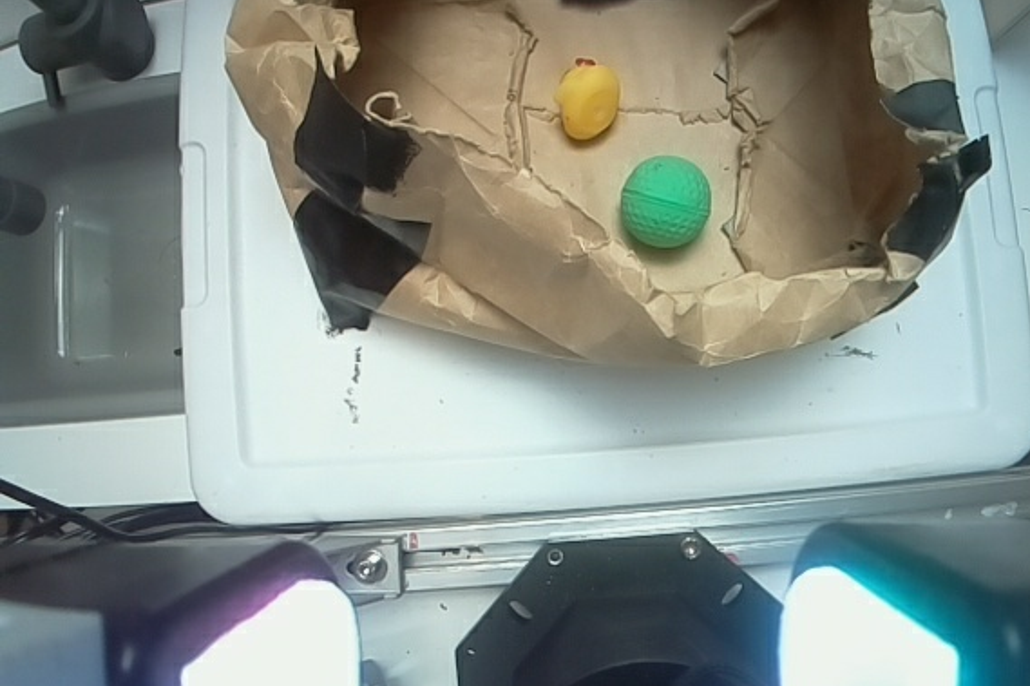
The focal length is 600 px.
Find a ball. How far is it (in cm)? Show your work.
Location: (665, 200)
Edge pixels: (666, 156), (666, 250)
Size in the image = 250 − 156 = 94 px
True size ≈ 4.2 cm
Depth = focal length × true size / size in the image = 600 × 4.2 / 94 = 26.8 cm
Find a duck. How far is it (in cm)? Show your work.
Location: (589, 102)
Edge pixels: (574, 139), (600, 64)
Size in the image = √((600 − 574)² + (139 − 64)²) = 79 px
True size ≈ 3.6 cm
Depth = focal length × true size / size in the image = 600 × 3.6 / 79 = 27.3 cm
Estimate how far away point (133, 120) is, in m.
0.299
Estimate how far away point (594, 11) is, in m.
0.294
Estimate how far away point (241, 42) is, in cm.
19.9
